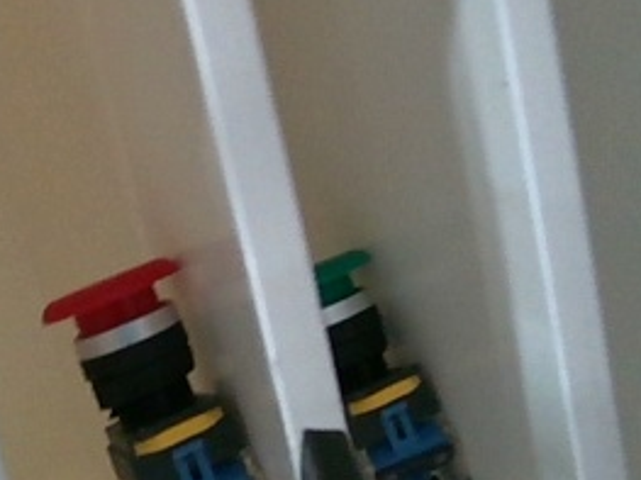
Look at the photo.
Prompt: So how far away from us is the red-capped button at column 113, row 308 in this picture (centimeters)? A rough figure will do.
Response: From the viewpoint of this photo, the red-capped button at column 113, row 308 is 24 centimeters away.

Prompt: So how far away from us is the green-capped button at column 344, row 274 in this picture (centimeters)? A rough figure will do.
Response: From the viewpoint of this photo, the green-capped button at column 344, row 274 is 29 centimeters away.

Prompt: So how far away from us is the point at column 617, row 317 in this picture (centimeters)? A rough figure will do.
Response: From the viewpoint of this photo, the point at column 617, row 317 is 30 centimeters away.

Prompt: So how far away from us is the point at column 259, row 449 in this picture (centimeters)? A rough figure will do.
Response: From the viewpoint of this photo, the point at column 259, row 449 is 23 centimeters away.

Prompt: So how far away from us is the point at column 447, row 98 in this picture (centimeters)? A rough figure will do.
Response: From the viewpoint of this photo, the point at column 447, row 98 is 24 centimeters away.

